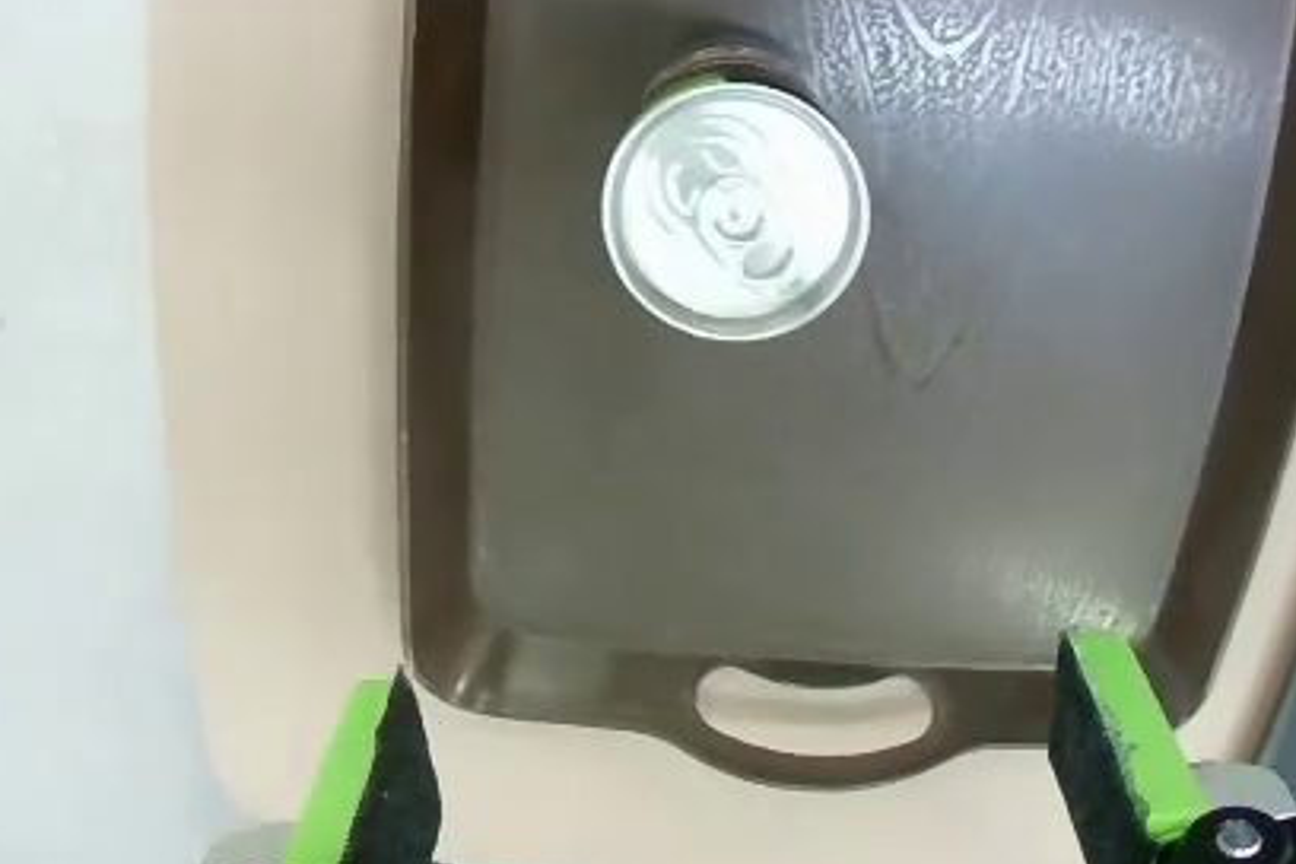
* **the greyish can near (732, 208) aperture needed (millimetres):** 53
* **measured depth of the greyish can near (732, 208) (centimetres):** 22.5
